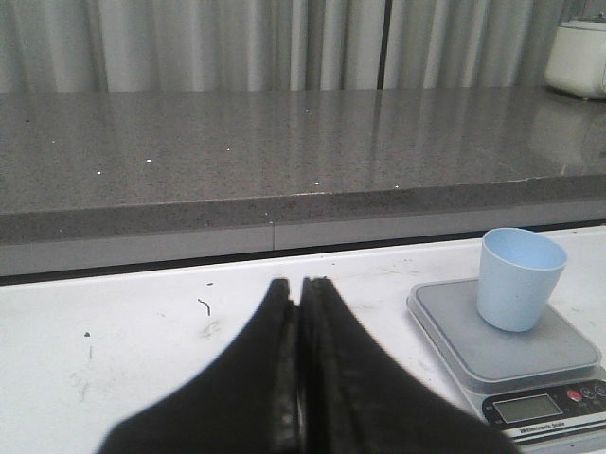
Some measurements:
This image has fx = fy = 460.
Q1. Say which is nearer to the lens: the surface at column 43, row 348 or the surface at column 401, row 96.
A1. The surface at column 43, row 348.

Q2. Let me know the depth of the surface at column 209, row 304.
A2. 54.9 cm.

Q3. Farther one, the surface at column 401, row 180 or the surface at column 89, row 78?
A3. The surface at column 89, row 78.

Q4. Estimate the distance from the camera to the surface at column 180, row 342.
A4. 49.1 cm.

